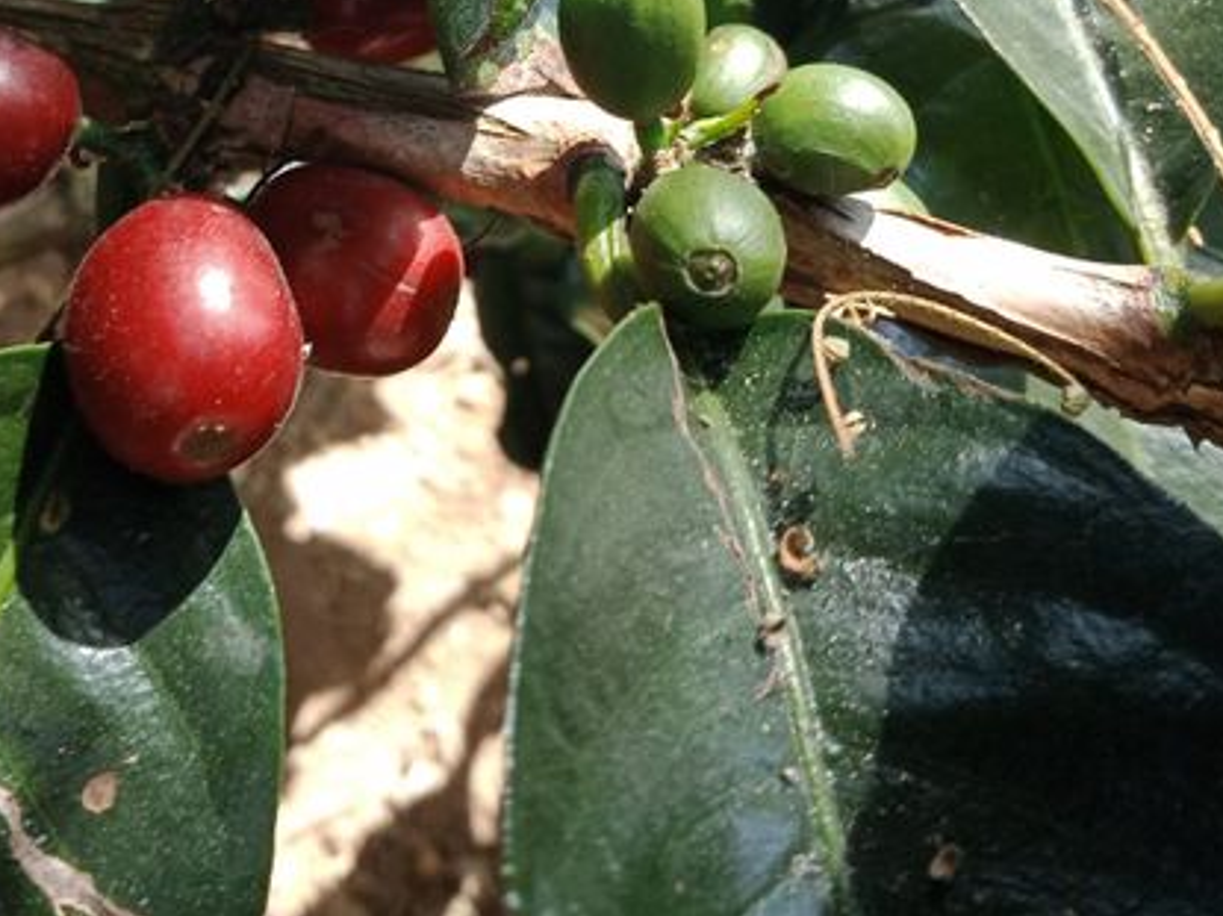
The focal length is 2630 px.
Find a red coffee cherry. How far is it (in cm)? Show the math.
Pixel: (181, 340)
Edge pixels: (175, 198), (187, 481)
Size in the image = √((187 - 175)² + (481 - 198)²) = 283 px
True size ≈ 1.6 cm
Depth = focal length × true size / size in the image = 2630 × 1.6 / 283 = 14.9 cm
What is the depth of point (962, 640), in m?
0.144
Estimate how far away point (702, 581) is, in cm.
14.4
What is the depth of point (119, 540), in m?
0.152
